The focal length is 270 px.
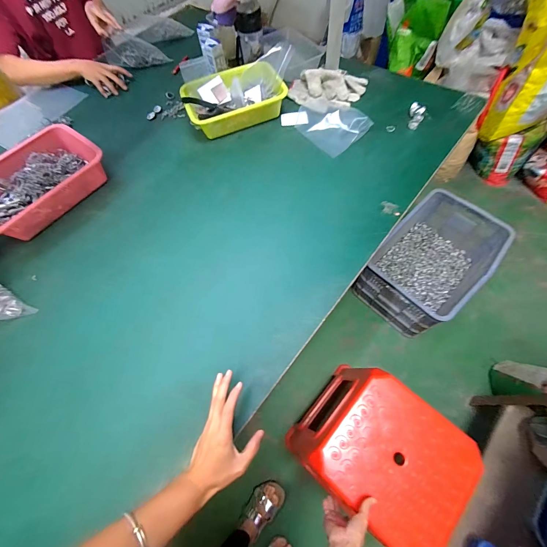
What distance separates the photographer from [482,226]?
118.4 cm

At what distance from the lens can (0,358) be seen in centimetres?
52.2

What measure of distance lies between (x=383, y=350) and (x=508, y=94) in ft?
4.55

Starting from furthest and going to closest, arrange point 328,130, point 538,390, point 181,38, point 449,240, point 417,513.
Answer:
point 449,240 → point 181,38 → point 538,390 → point 328,130 → point 417,513

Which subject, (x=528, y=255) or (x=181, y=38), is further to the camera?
(x=528, y=255)

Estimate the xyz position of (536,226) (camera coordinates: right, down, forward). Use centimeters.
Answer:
(138.2, -24.9, 141.5)

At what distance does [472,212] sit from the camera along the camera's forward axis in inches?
45.94

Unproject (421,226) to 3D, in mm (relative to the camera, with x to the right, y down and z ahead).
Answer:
(741, -237, 1343)

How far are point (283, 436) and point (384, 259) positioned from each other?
873mm

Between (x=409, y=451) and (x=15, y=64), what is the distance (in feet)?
5.04

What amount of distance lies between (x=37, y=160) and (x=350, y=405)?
1.00 meters

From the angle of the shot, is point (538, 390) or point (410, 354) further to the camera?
point (410, 354)

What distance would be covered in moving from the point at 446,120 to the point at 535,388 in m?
0.92

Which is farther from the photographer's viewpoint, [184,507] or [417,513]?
[417,513]

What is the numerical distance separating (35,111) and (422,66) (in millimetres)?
1782

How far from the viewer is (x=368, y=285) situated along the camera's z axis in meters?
1.14

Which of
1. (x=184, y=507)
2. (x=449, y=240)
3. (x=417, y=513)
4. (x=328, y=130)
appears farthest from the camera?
(x=449, y=240)

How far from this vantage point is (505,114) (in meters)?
1.33

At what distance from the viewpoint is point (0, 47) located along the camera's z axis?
81.7 centimetres

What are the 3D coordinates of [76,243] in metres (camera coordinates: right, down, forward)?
(-0.458, -0.070, 0.626)

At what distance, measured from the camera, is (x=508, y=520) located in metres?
0.73

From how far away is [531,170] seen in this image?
58.17 inches

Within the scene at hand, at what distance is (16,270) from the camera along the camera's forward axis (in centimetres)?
61.3
